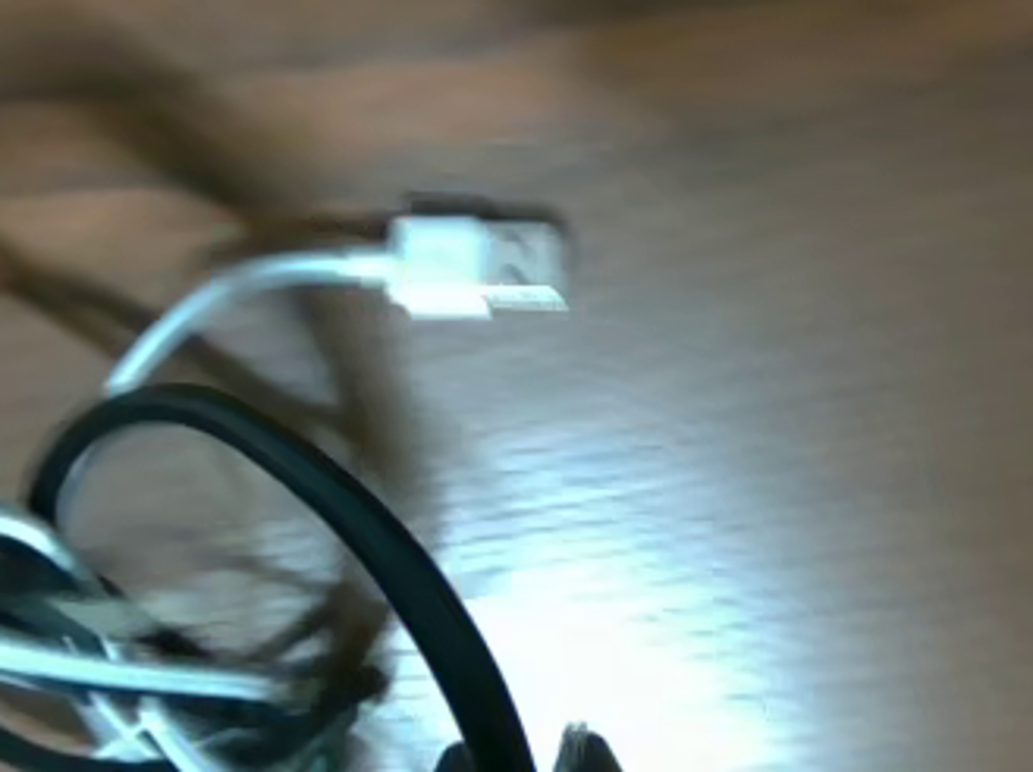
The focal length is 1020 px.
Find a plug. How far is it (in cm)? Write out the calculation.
Location: (481, 265)
Edges: (391, 263), (564, 272)
Size in pixels = sqrt((564 - 391)^2 + (272 - 263)^2) = 173 px
Actual size ≈ 2.8 cm
Depth = focal length * actual size / size in pixels = 1020 * 2.8 / 173 = 16.5 cm
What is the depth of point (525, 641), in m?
0.195
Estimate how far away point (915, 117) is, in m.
0.153
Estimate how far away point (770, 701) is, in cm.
19.4
